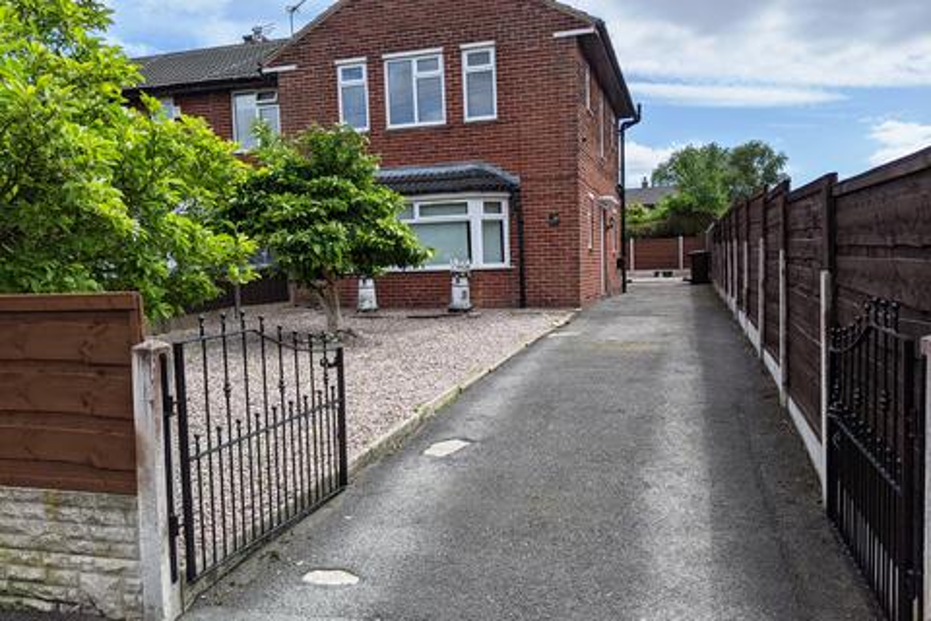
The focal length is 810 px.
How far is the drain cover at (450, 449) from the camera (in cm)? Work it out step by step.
Endpoints: (423, 454), (471, 442)
Physical size ≈ 39.4 cm
Size in the image = √((471 − 423)² + (454 − 442)²) = 49 px
Distance from the camera = focal length × physical size ÷ size in the image = 810 × 39.4 ÷ 49 = 651.3 cm
